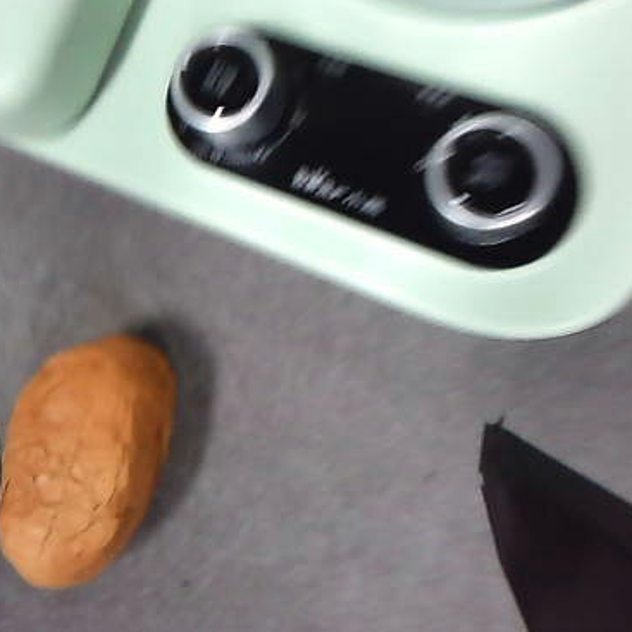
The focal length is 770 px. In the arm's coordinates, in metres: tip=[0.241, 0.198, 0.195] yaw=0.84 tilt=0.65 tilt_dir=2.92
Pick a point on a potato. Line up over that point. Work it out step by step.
Potato: at (90, 426)
Spot straight below the gripper: (400, 433)
Offset right in the image ≈ -0.099 m
Offset up in the image ≈ 0.001 m
Image right, in the arm's axes = (cos(yaw), sin(yaw)) = (cos(0.84), sin(0.84)) = (0.667, 0.745)
Image up, in the arm's axes = (-sin(yaw), cos(yaw)) = (-0.745, 0.667)
Move = offset right · image right + offset up · image up = -0.099 · (0.667, 0.745) + 0.001 · (-0.745, 0.667) = (-0.067, -0.073) m
Goal = tip + move = (0.241, 0.198) + (-0.067, -0.073) = (0.174, 0.125) m
Length of the move = √((-0.067)² + (-0.073)²) = 0.099 m
Already lined up (within 0.02 m)? 0.099 ≥ 0.02, so no
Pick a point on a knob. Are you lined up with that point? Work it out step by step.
Knob: at (228, 90)
Spot straight below the gripper: (400, 433)
Offset right in the image ≈ -0.040 m
Offset up in the image ≈ 0.104 m
Image right, in the arm's axes = (cos(yaw), sin(yaw)) = (cos(0.84), sin(0.84)) = (0.667, 0.745)
Image up, in the arm's axes = (-sin(yaw), cos(yaw)) = (-0.745, 0.667)
Move = offset right · image right + offset up · image up = -0.040 · (0.667, 0.745) + 0.104 · (-0.745, 0.667) = (-0.104, 0.040) m
Goal = tip + move = (0.241, 0.198) + (-0.104, 0.040) = (0.137, 0.238) m
Length of the move = √((-0.104)² + 0.040²) = 0.111 m
Lined up (within 0.02 m)? 0.111 ≥ 0.02, so no
